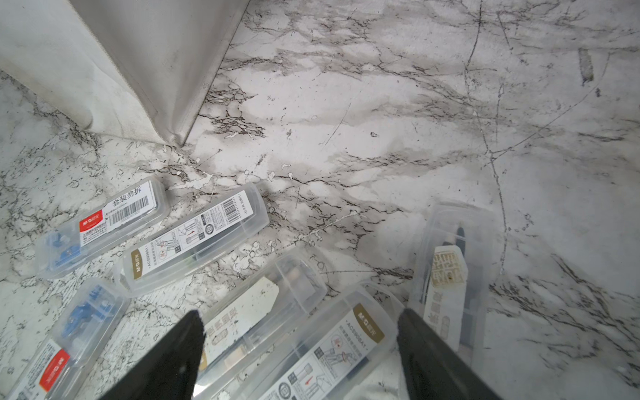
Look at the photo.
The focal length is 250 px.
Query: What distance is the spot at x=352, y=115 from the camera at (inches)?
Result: 10.1 inches
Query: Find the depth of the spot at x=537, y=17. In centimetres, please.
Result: 28.1 centimetres
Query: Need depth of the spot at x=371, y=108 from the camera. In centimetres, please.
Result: 25.7 centimetres
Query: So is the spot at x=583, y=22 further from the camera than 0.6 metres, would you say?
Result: no
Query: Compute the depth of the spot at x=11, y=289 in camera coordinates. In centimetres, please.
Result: 21.9 centimetres
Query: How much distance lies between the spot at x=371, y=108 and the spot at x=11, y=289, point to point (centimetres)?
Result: 39.6 centimetres
